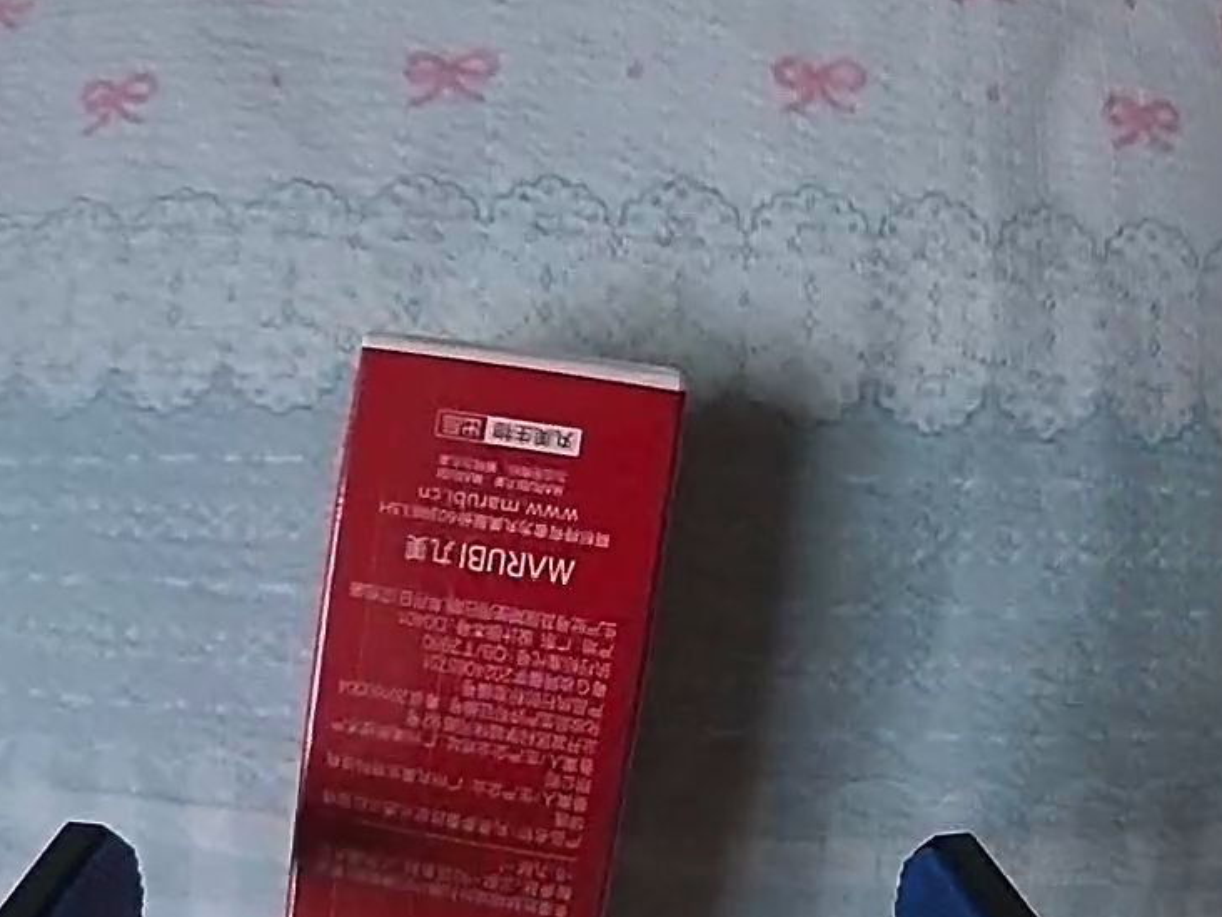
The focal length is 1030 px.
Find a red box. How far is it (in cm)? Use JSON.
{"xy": [483, 735], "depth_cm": 11.9}
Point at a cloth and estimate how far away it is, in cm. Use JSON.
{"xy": [691, 42], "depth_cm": 14.8}
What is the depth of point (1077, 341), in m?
0.145
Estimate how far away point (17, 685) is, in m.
0.164
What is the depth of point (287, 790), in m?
0.159
